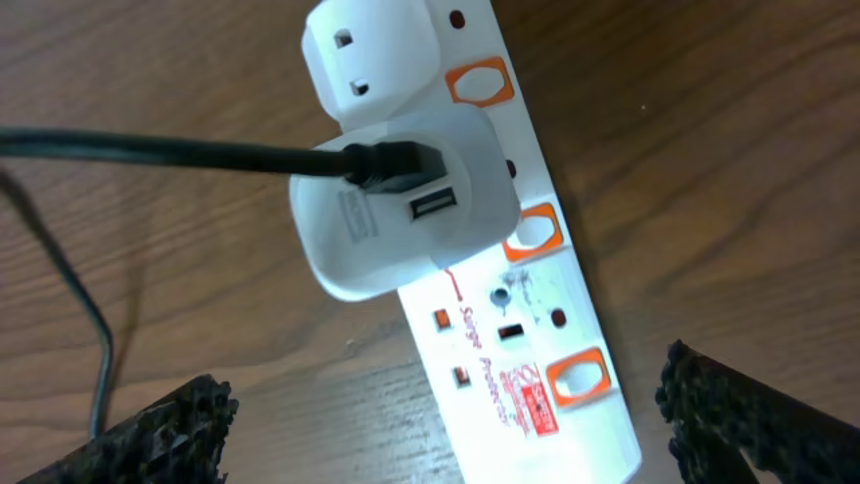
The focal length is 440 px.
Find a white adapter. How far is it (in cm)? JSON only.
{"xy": [380, 239], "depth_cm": 12.8}
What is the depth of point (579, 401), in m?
0.156
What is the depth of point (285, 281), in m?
0.203
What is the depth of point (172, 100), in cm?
20.8
